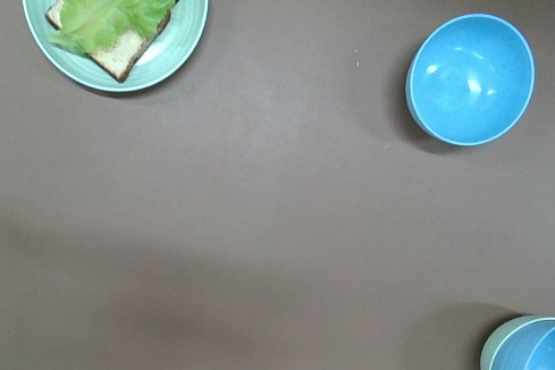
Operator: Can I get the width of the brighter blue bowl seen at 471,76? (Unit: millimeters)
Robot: 127 mm.
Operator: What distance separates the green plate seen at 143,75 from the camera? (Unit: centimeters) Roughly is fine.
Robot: 50 cm.
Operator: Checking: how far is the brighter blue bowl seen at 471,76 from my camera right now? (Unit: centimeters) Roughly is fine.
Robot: 50 cm.
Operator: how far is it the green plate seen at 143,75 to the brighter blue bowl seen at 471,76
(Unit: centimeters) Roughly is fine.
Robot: 37 cm.
